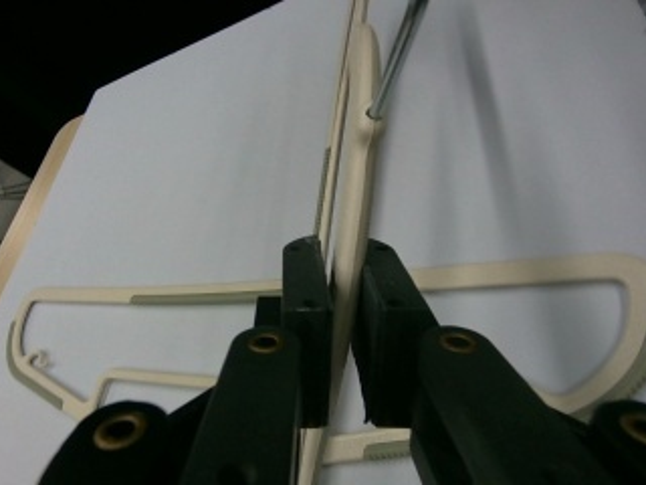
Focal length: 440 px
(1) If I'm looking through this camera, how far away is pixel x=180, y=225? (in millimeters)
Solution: 315 millimeters
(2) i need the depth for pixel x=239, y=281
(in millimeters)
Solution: 263 millimeters
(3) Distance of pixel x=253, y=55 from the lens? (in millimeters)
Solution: 388 millimeters
